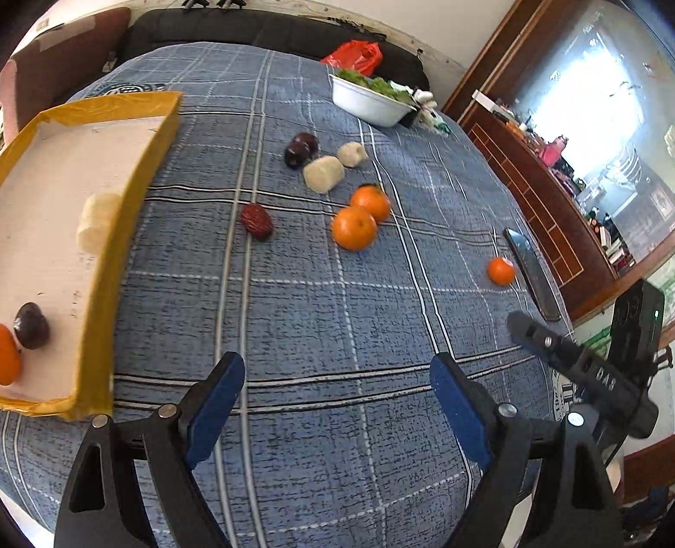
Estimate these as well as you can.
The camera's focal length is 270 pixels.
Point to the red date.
(257, 221)
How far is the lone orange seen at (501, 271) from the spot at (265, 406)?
roughly 0.272 m
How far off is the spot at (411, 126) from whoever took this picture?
roughly 0.458 m
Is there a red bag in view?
yes
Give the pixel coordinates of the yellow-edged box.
(136, 207)
